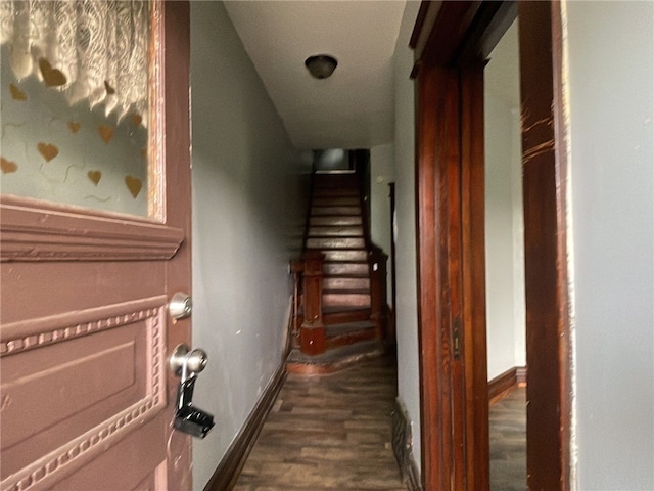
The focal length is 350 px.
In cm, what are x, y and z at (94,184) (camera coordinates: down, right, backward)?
(-12, -46, -69)

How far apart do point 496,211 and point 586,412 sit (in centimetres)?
253

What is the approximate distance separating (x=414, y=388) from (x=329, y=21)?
186 centimetres

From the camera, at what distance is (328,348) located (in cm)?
344

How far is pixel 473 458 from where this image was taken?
131 cm

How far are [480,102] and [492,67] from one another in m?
1.11

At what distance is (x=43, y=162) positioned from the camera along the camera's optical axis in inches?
23.1

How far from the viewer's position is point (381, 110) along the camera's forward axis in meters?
3.07

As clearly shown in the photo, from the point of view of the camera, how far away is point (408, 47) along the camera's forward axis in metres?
1.62

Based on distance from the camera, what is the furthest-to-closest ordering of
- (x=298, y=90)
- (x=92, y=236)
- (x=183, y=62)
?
(x=298, y=90) > (x=183, y=62) > (x=92, y=236)

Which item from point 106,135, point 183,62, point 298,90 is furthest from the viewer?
point 298,90

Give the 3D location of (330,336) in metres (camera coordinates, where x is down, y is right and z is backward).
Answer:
(0.92, 0.04, -3.53)

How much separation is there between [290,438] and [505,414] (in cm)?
151

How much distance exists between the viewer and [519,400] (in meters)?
2.65

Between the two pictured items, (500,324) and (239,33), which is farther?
(500,324)

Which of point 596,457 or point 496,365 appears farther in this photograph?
point 496,365

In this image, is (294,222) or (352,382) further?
(294,222)

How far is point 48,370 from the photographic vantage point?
1.53 ft

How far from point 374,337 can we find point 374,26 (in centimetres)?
294

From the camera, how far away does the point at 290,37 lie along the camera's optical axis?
1.94 meters

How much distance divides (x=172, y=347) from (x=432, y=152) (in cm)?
111

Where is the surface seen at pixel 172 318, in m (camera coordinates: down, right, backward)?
(0.15, -0.32, -0.73)

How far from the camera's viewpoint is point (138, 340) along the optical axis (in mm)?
644
